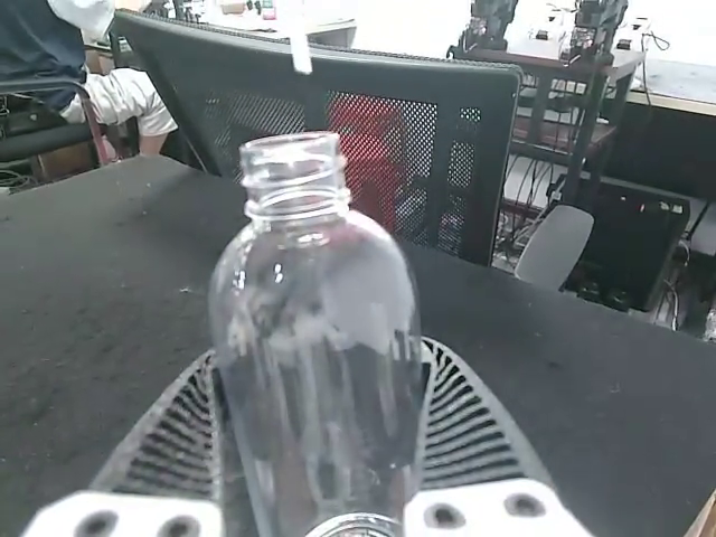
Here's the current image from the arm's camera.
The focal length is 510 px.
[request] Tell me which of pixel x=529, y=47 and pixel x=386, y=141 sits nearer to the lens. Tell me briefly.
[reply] Pixel x=386, y=141 is the nearer one.
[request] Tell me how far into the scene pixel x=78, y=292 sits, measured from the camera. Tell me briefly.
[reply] About 460 millimetres.
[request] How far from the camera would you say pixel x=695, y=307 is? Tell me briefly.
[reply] Around 1780 millimetres.
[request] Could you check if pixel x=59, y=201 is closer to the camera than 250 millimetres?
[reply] No
